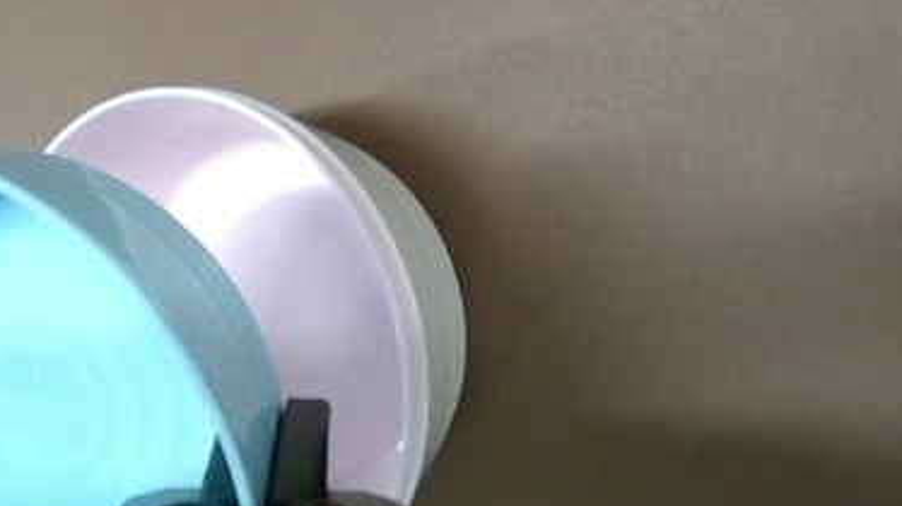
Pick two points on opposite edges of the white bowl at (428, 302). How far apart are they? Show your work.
Physical span ≈ 9.8 cm
Edge pixels: (159, 88), (447, 424)
Apparent span = √((447 − 159)² + (424 − 88)²) = 443 px
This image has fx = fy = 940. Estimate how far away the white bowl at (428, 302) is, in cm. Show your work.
Depth = focal length × physical span ÷ apparent span = 940 × 9.8 ÷ 443 = 20.8 cm
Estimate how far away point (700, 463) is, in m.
0.20
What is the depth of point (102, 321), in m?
0.17
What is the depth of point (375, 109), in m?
0.24
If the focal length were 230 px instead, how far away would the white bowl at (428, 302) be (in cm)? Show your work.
Depth = focal length × physical span ÷ apparent span = 230 × 9.8 ÷ 443 = 5.1 cm
